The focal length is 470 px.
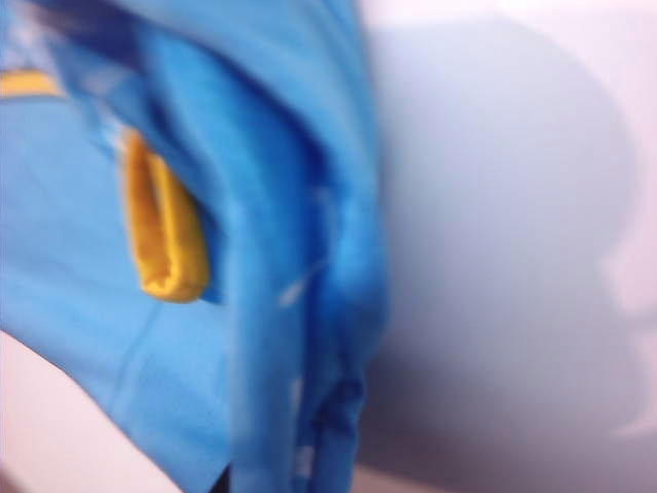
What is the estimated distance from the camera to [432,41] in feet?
0.39

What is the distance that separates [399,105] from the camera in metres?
0.13

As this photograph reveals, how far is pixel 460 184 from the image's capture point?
11.8 centimetres

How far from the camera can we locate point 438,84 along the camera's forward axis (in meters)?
0.12

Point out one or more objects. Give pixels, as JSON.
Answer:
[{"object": "cloth", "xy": [101, 307]}]

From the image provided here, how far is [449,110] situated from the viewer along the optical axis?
4.66 inches

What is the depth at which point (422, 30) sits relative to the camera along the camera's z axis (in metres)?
0.12

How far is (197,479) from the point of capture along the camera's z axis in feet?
0.61
